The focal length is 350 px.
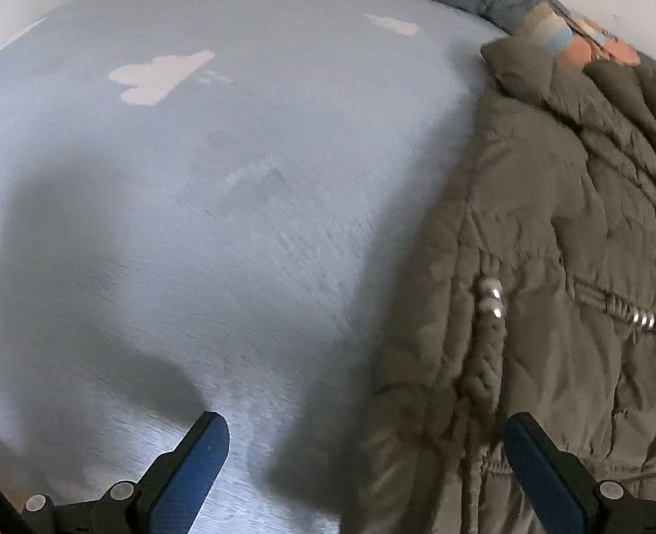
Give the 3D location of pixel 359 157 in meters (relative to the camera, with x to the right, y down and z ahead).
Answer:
(0.018, -0.068, 0.210)

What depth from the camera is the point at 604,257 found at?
0.165 meters

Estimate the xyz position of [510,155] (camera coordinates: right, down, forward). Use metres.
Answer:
(0.108, -0.072, 0.187)

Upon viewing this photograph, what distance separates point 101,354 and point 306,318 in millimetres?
96

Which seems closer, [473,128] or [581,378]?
[581,378]

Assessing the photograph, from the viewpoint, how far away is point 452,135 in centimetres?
24.5

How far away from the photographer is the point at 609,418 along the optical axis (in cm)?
12.5

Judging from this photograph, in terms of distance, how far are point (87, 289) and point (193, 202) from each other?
7.0cm

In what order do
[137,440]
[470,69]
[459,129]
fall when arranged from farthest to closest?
[470,69]
[459,129]
[137,440]

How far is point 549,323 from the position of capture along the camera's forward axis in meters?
0.130

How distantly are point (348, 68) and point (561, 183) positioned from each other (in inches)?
7.76

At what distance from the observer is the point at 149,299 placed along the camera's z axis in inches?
5.70

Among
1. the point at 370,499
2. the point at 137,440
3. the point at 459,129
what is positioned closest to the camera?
the point at 370,499

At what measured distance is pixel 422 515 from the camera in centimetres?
8.8

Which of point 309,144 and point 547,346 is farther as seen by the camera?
point 309,144

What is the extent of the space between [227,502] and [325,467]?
43 millimetres

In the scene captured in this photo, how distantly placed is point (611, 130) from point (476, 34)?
1.166ft

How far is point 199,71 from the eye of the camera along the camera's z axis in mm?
243

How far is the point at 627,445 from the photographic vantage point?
11.8 centimetres

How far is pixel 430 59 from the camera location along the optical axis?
0.326 metres

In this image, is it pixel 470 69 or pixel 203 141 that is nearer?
pixel 203 141

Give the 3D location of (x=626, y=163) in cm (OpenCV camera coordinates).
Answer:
(27.6, -11.3, 23.5)

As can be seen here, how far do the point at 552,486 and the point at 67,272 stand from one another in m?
0.214
